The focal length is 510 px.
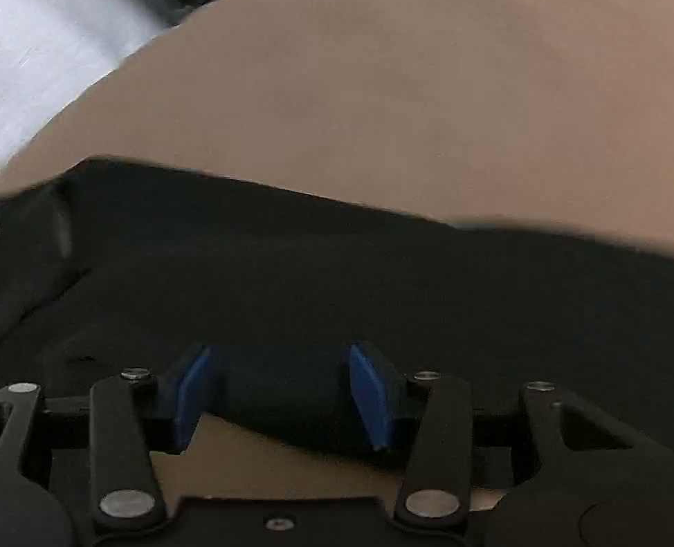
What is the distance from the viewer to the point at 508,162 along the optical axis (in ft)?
0.71

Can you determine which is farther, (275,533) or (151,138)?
(151,138)

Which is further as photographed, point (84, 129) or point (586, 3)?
point (84, 129)

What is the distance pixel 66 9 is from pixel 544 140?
2.053 feet

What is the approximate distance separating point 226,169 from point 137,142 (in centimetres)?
9.5

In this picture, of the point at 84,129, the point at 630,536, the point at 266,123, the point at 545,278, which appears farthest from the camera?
the point at 84,129

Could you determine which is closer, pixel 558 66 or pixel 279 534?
pixel 279 534

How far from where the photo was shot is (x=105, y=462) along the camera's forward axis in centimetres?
6.5

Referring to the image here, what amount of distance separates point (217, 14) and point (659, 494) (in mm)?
408

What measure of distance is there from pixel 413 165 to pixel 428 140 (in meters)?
0.02

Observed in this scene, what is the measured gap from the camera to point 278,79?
0.30m

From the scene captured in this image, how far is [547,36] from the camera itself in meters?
0.24

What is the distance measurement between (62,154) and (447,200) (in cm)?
31.5

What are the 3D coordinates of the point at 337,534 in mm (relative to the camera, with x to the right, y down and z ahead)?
(1, 31, 56)

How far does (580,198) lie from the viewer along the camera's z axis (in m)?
0.20

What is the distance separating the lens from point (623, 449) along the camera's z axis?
0.224ft

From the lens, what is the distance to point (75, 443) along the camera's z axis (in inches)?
3.29

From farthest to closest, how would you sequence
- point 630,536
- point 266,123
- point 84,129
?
point 84,129 > point 266,123 > point 630,536

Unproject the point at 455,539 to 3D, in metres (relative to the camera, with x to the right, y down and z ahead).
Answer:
(0.015, 0.032, 0.055)

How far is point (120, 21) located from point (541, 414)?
30.04 inches

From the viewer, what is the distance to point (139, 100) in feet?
1.15

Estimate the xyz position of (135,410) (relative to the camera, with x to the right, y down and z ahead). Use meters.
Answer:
(-0.035, 0.025, 0.084)

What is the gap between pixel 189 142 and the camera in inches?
12.00
